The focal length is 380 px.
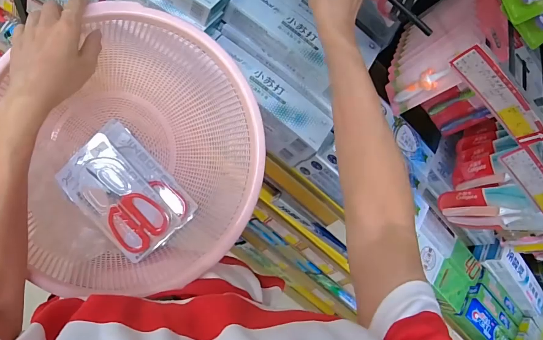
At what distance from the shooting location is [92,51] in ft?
1.04

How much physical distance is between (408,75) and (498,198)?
19.8 cm

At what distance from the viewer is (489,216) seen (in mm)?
466

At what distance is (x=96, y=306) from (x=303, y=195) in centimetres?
45.4

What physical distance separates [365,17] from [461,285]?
526 mm

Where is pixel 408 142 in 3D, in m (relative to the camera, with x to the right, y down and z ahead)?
(0.237, -0.052, 0.618)

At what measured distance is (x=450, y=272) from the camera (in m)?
0.65

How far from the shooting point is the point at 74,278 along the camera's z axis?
0.35 m

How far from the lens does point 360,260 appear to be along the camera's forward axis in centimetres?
35.4

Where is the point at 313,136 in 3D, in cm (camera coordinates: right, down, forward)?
(6.2, -4.9, 54.3)

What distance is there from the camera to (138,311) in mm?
264

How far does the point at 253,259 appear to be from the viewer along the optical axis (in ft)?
4.03

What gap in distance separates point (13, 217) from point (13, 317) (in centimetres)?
9.5

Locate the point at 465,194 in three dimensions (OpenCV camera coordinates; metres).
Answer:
(0.280, 0.024, 0.488)

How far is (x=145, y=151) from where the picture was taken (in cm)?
44.5

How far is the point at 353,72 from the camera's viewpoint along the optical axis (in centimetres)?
35.7

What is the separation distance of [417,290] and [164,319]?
7.98 inches

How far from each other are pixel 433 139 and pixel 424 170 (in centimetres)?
10.9
